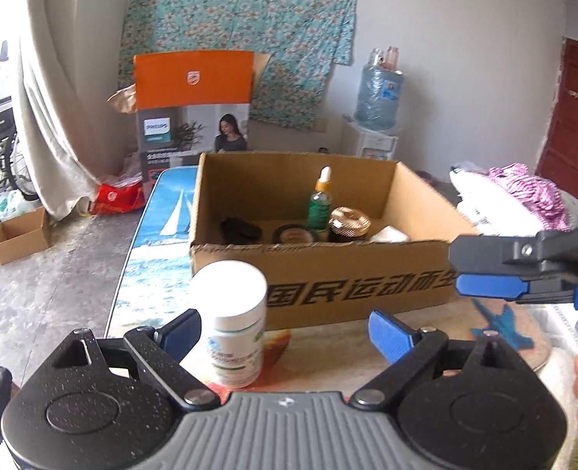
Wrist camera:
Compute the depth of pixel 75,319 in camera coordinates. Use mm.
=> 749 millimeters
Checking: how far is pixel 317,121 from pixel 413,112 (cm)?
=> 71.2 centimeters
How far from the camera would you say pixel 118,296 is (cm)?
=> 30.0 centimeters
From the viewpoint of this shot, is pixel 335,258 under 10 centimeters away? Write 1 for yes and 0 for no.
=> 0
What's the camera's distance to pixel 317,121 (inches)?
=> 69.8 inches
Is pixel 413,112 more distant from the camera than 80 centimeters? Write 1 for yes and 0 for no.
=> 1
